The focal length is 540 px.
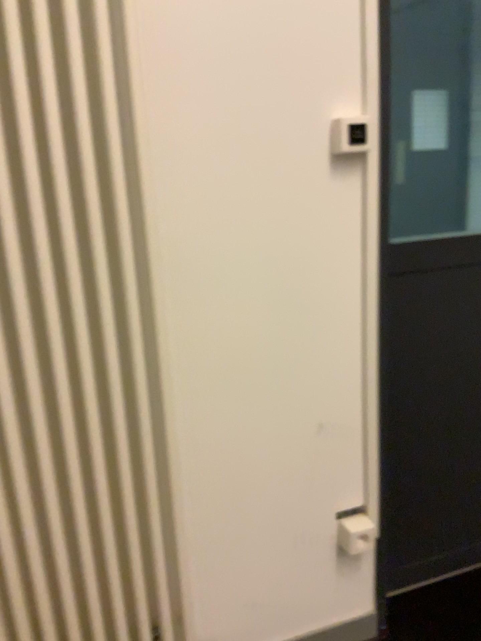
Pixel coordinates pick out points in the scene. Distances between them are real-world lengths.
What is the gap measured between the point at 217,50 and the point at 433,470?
4.11ft

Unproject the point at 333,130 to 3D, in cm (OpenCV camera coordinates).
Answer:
(19, -38, 113)

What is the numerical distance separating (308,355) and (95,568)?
63 cm

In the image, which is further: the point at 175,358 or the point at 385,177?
the point at 385,177

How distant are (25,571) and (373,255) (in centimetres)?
100

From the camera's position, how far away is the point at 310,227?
1.18 meters

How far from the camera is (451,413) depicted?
60.6 inches

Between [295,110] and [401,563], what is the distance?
4.30 ft

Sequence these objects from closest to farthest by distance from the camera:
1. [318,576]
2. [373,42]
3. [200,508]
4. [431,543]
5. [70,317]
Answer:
1. [70,317]
2. [373,42]
3. [200,508]
4. [318,576]
5. [431,543]

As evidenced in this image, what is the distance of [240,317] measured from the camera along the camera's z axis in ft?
3.83

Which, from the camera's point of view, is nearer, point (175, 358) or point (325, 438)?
point (175, 358)

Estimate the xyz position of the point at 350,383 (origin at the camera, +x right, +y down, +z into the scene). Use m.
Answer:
(0.26, 0.17, 1.29)

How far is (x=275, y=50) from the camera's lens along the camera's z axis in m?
1.07

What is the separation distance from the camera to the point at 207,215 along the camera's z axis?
1100 millimetres

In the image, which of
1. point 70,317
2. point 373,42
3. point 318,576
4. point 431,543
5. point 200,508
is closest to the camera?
point 70,317

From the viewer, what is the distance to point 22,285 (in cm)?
96

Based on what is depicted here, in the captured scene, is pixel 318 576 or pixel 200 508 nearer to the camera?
pixel 200 508

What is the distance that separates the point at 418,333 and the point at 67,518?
3.20 ft

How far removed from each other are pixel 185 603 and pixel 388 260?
3.07ft

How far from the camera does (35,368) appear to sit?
982mm

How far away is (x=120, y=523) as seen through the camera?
1.10 m

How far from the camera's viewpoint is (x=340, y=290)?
1232 millimetres

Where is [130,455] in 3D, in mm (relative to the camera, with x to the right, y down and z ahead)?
(-224, 292, 1119)
